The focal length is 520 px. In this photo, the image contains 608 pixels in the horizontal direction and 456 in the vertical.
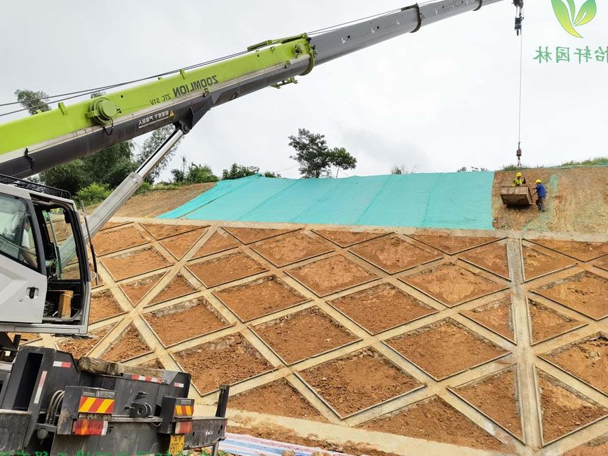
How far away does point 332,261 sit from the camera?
18.6 metres

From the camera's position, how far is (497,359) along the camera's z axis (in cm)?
1367

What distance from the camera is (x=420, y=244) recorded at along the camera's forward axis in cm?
1883

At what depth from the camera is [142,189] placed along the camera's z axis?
3174 cm

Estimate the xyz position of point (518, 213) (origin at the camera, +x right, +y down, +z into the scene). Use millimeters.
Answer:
(8296, -571, 20548)

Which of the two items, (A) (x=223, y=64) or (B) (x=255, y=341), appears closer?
(A) (x=223, y=64)

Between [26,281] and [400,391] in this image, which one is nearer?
[26,281]

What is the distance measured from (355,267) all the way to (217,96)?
952 cm

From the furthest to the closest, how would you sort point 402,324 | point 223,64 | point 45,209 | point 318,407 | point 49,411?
1. point 402,324
2. point 318,407
3. point 223,64
4. point 45,209
5. point 49,411

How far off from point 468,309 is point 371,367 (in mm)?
3702

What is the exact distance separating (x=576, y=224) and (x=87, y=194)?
92.1ft

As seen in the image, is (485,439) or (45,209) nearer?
(45,209)

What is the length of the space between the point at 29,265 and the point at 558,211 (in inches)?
773

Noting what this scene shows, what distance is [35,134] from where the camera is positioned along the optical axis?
6915 mm

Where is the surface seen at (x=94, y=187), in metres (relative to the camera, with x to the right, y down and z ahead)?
(-13.81, -2.69, 33.73)

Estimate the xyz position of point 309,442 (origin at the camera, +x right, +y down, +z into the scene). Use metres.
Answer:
(0.11, 4.73, 11.49)

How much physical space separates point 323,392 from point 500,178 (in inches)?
605

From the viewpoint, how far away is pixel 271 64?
37.0 ft

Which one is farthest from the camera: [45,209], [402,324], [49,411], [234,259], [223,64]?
[234,259]

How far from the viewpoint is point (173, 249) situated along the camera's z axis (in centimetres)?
2055

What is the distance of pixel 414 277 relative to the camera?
17198 mm

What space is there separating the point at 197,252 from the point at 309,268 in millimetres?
4709

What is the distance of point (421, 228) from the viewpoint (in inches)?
783
